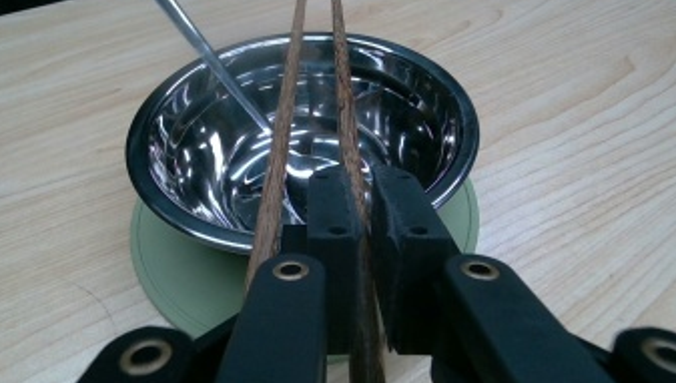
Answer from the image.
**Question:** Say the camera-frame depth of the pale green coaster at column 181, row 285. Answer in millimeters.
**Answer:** 173

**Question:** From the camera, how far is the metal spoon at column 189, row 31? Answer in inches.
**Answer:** 7.8

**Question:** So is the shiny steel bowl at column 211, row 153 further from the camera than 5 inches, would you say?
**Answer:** yep

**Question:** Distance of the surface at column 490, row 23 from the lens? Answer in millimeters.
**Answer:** 329

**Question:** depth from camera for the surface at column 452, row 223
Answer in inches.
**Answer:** 7.6

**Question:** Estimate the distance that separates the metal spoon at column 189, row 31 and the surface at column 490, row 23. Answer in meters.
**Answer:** 0.232

